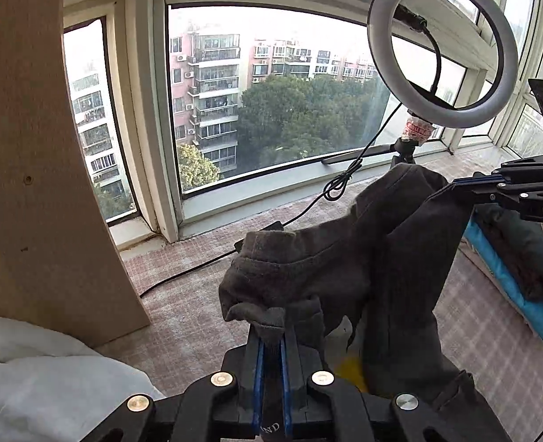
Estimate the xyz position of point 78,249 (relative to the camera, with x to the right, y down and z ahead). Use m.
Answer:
(-0.152, 0.017, 0.175)

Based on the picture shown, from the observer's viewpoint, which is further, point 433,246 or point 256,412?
point 433,246

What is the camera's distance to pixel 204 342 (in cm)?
24.3

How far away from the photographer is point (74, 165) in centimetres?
14.5

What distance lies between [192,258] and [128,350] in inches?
5.21

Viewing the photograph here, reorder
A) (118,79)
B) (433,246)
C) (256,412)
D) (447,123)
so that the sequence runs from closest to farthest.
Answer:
(256,412), (433,246), (118,79), (447,123)

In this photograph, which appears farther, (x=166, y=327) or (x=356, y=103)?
(x=356, y=103)

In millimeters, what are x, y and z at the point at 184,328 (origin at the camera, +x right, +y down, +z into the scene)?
(-89, 107, 251)

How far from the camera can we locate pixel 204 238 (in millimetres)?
342

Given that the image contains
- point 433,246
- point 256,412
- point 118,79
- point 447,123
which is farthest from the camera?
point 447,123

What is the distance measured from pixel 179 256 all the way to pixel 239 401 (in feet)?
0.90

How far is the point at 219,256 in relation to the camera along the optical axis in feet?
1.06

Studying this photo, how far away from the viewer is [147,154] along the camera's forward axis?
0.867ft

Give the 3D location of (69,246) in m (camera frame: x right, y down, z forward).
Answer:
(-0.157, 0.014, 0.169)

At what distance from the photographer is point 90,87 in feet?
0.72

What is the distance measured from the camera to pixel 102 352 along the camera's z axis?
21.7 centimetres

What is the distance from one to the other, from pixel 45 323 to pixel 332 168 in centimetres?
47.4

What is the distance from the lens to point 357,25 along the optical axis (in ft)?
1.18

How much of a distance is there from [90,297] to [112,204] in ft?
0.54

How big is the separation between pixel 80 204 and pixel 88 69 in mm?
167

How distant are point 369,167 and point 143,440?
536 mm

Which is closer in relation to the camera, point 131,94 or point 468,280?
point 131,94

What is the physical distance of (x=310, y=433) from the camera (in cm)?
5.5
